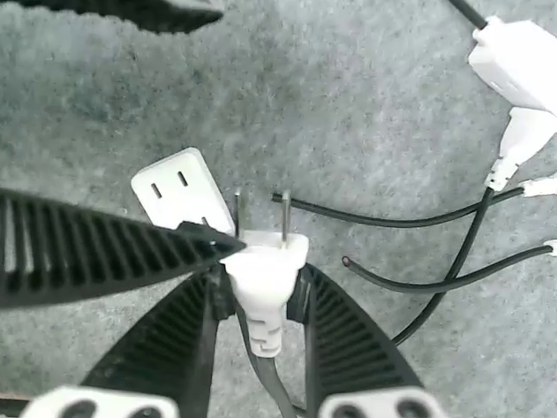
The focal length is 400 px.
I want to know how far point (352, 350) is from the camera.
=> 8.8 centimetres.
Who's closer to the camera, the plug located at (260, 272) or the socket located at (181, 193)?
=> The plug.
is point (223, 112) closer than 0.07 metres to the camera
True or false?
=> False.
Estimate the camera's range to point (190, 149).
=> 17.6 centimetres.
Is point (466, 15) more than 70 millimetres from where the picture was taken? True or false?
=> True.
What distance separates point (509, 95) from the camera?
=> 17.9 centimetres.
